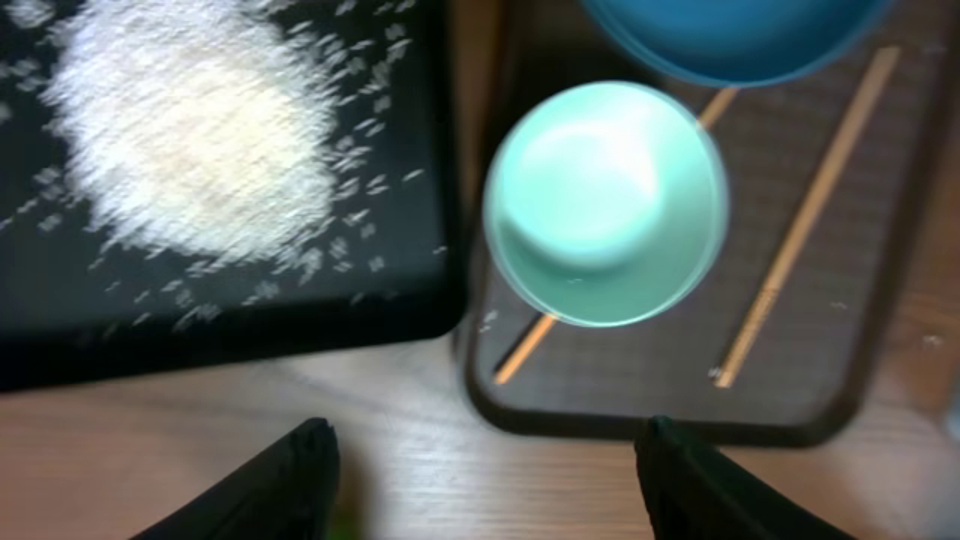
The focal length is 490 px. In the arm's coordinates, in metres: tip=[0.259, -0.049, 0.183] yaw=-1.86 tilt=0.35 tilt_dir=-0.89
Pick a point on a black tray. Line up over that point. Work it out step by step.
Black tray: pixel (78, 294)
Where the gripper would land: (414, 273)
Gap right in the picture ≈ -0.173 m
Gap up in the picture ≈ -0.009 m
Picture right, in the arm's axes = (cos(yaw), sin(yaw)) = (cos(-1.86), sin(-1.86)) = (-0.285, -0.958)
Picture up, in the arm's axes = (-sin(yaw), cos(yaw)) = (0.958, -0.285)
Move = gap right · picture right + gap up · picture up = -0.173 · (-0.285, -0.958) + (-0.009) · (0.958, -0.285) = (0.041, 0.168) m
New position = tip + move = (0.259, -0.049) + (0.041, 0.168) = (0.300, 0.119) m
Distance to move = √(0.041² + 0.168²) = 0.173 m
Already lined up (within 0.02 m)? 0.173 ≥ 0.02, so no
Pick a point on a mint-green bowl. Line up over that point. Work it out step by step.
Mint-green bowl: pixel (608, 204)
Where the gripper would land: (414, 273)
Gap right in the picture ≈ 0.113 m
Gap up in the picture ≈ 0.040 m
Picture right, in the arm's axes = (cos(yaw), sin(yaw)) = (cos(-1.86), sin(-1.86)) = (-0.285, -0.958)
Picture up, in the arm's axes = (-sin(yaw), cos(yaw)) = (0.958, -0.285)
Move = gap right · picture right + gap up · picture up = 0.113 · (-0.285, -0.958) + 0.040 · (0.958, -0.285) = (0.006, -0.120) m
New position = tip + move = (0.259, -0.049) + (0.006, -0.120) = (0.265, -0.169) m
Distance to move = √(0.006² + (-0.120)²) = 0.120 m
Already lined up (within 0.02 m)? 0.120 ≥ 0.02, so no
